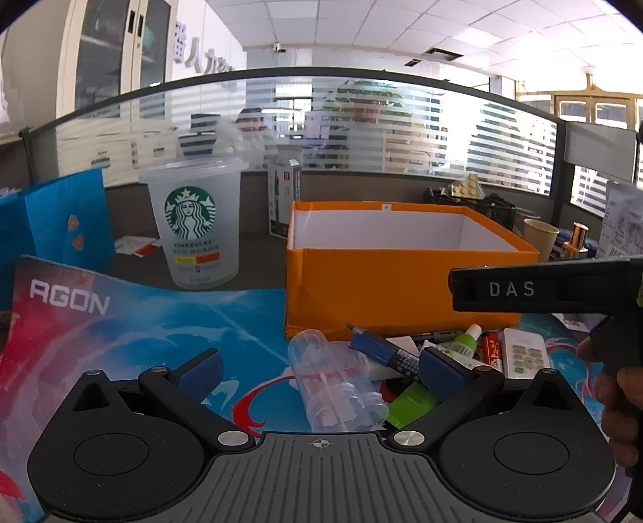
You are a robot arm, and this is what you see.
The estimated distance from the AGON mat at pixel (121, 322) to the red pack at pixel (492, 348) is 17.3 inches.
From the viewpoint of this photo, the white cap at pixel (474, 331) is 11.4 inches away.
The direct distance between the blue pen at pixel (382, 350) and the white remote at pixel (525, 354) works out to 6.4 inches.
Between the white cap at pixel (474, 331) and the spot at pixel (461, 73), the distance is 231.3 inches.
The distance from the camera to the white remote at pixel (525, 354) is 10.0 inches.
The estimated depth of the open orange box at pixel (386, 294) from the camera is 11.1 inches.
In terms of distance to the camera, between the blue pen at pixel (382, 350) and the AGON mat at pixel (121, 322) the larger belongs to the AGON mat.
